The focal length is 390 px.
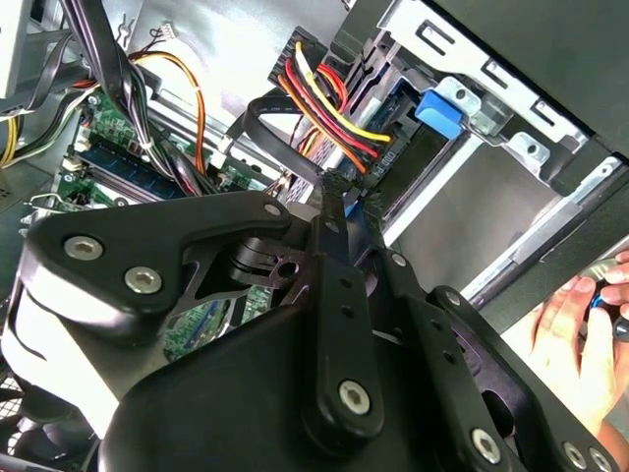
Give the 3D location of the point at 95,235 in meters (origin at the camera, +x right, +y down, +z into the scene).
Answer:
(-0.040, 0.000, 0.072)

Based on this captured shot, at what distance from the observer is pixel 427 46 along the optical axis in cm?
11.8

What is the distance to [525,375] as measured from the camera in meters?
0.096

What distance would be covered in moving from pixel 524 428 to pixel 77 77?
29.0cm

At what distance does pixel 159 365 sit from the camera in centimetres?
6.8

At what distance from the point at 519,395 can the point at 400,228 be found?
88 mm

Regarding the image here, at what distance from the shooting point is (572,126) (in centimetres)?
12.9

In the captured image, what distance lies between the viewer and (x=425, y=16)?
4.48 inches

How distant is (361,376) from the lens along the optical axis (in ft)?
0.222

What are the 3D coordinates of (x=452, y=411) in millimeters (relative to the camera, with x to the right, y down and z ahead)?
(25, 31, 69)

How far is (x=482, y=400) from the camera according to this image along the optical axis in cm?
7.5

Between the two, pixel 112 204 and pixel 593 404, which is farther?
pixel 593 404

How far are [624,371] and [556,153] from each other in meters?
0.338

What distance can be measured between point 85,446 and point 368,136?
337 millimetres

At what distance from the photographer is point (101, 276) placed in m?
0.065

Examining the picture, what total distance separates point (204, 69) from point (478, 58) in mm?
218

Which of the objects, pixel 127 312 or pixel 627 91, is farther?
pixel 627 91

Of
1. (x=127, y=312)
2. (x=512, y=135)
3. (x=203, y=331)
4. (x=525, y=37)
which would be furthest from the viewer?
(x=203, y=331)

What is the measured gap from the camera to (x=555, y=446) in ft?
0.252

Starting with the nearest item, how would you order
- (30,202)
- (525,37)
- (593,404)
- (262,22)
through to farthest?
(525,37) → (262,22) → (30,202) → (593,404)

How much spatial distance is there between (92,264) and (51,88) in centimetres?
21.3

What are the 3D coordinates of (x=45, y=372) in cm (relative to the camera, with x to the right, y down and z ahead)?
(-5.0, 2.6, 7.2)

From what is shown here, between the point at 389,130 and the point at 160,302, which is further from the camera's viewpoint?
the point at 389,130
